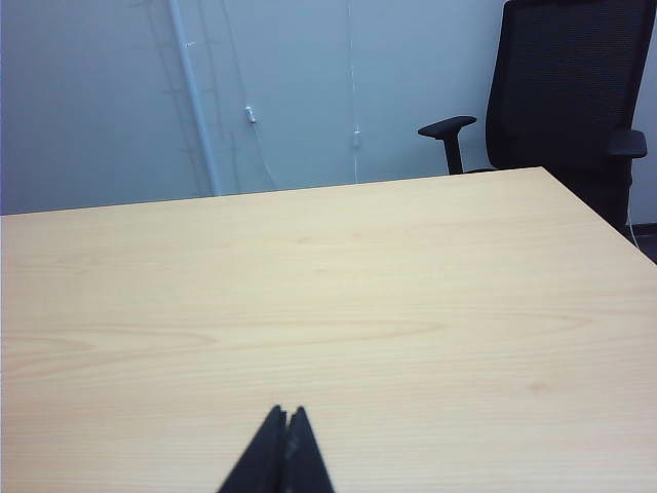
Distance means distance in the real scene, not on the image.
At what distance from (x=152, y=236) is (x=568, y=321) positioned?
0.506 metres

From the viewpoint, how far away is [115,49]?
1.735 metres

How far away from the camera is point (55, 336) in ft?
1.438

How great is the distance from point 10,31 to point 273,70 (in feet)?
3.172

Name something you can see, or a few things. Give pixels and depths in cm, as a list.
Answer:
- table (339, 307): 42.7 cm

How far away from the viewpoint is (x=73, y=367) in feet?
1.289

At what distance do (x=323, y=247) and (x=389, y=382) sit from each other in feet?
0.776

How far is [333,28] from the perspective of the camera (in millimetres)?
1693

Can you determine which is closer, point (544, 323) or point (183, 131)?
point (544, 323)

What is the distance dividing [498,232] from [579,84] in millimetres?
1126

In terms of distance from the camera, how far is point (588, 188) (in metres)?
1.432

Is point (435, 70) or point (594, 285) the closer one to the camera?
point (594, 285)

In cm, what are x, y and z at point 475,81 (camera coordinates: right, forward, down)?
(52.3, 173.4, -60.4)

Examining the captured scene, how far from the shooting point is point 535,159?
1535 mm

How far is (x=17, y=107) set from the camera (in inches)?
72.12

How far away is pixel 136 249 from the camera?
0.600 metres

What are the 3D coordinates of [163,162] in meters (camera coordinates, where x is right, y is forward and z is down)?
(-0.703, 1.930, -0.339)

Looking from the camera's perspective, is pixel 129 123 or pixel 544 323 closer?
pixel 544 323
